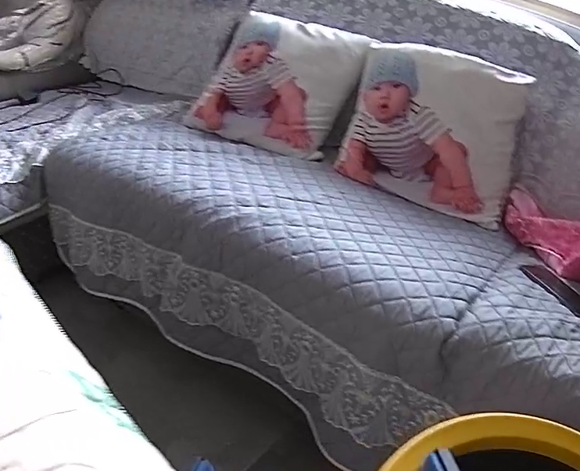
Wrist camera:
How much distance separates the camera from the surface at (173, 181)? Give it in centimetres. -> I'd say 86.5 cm.
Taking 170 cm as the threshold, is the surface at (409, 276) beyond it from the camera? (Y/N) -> N
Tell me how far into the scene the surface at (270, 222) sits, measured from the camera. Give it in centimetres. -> The depth is 76.4 cm.
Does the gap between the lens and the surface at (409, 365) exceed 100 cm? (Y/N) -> N
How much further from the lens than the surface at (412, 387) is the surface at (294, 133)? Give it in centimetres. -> Depth difference is 50.1 cm.
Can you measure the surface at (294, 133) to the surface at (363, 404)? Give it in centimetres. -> Around 68.4 cm, point to point.
